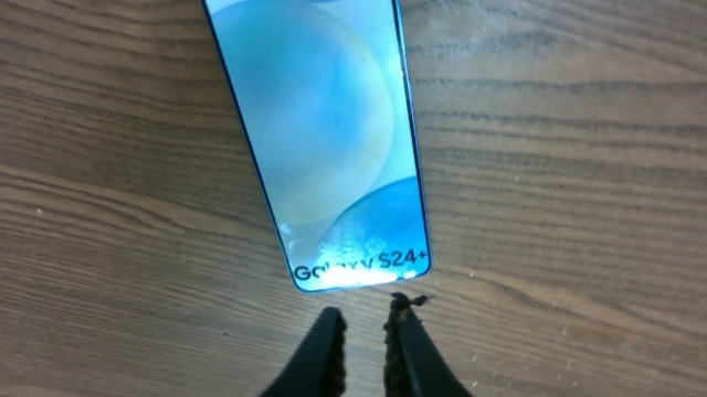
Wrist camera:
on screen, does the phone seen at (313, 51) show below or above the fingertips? above
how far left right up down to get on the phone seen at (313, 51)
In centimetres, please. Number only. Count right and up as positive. -1.6, +6.2
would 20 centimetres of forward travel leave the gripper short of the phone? no
